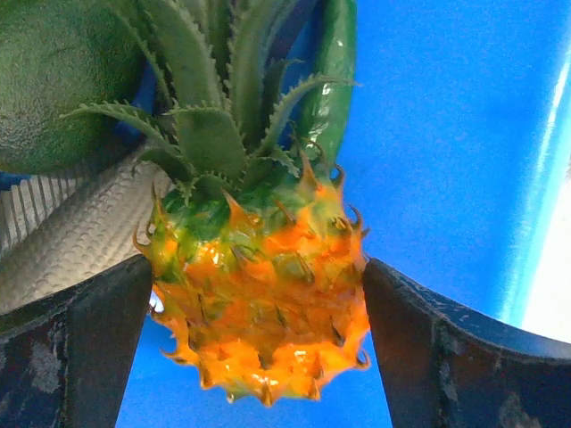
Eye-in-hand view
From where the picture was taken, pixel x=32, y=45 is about 123 mm away.
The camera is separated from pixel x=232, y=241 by 122 mm.
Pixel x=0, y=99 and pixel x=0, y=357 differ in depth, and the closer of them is pixel x=0, y=357.
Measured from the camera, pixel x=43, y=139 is 135 mm away.
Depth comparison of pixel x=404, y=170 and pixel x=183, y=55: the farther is pixel x=404, y=170.
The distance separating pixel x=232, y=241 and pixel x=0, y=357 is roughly 68 mm.
